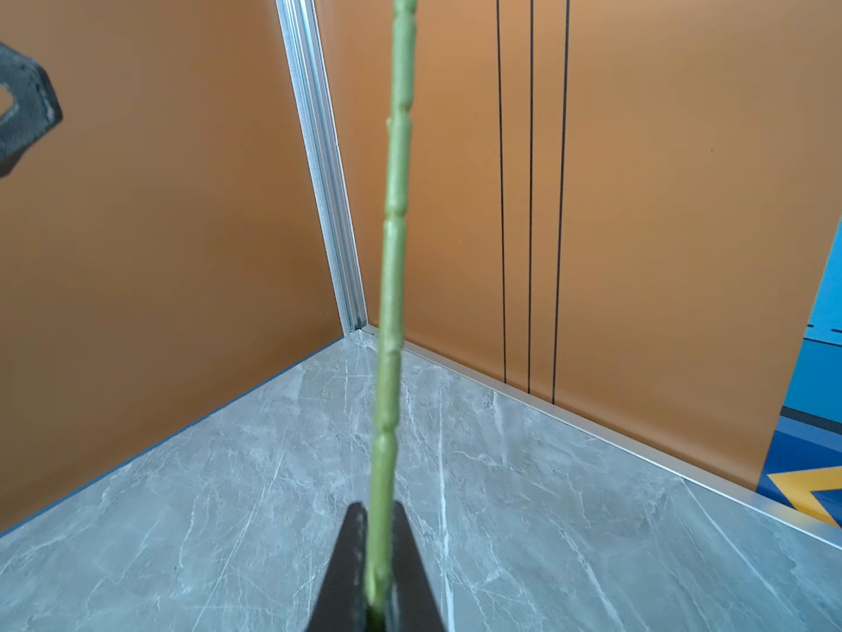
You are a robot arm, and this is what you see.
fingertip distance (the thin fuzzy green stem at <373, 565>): 2.1 cm
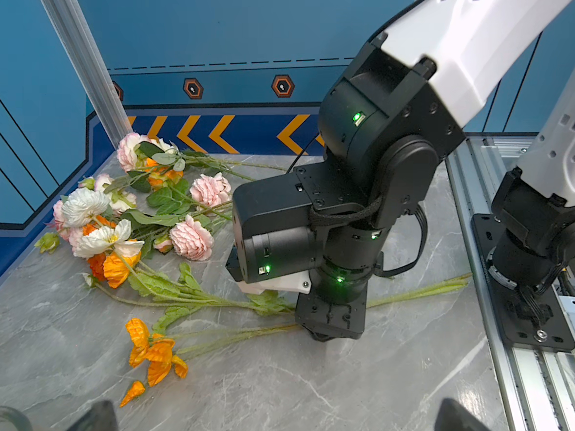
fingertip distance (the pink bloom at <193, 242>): 41.1 cm
